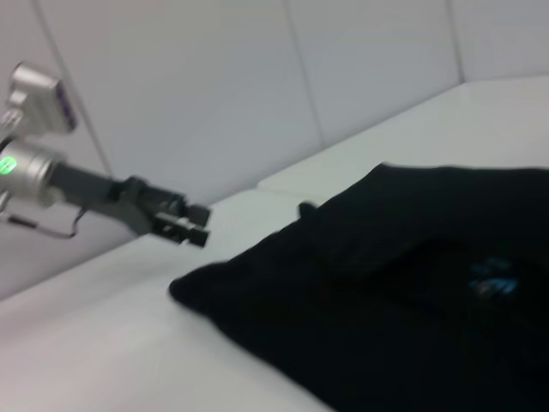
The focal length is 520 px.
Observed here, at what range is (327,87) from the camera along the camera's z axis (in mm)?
957

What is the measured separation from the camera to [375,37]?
0.998 meters

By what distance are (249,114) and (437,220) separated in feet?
1.403

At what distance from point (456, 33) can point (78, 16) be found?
75.6 centimetres

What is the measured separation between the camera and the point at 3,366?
520 mm

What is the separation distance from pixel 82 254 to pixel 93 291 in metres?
0.137

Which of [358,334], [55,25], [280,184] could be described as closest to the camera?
[358,334]

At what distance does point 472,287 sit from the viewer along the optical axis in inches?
16.36

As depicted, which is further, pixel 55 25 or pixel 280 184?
pixel 280 184

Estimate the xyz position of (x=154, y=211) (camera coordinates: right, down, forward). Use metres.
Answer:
(-0.136, 0.004, 0.565)

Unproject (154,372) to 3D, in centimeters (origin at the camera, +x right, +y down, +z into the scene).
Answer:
(-10.3, 13.6, 43.2)

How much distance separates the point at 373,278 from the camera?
1.544 feet

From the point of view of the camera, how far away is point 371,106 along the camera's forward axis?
1023mm

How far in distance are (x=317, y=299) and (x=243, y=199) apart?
1.270 ft

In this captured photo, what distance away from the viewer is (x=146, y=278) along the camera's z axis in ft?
2.067

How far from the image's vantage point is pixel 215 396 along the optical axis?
377 mm

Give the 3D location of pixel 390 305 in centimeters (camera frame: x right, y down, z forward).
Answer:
(9.0, 7.9, 42.2)

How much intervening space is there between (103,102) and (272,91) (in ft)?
0.937

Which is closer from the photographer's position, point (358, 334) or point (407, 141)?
point (358, 334)

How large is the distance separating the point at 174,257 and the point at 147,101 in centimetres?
25.5

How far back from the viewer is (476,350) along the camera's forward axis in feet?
1.129

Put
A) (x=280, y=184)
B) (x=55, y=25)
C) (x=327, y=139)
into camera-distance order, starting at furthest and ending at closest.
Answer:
(x=327, y=139), (x=280, y=184), (x=55, y=25)

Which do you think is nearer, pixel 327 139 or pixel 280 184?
pixel 280 184
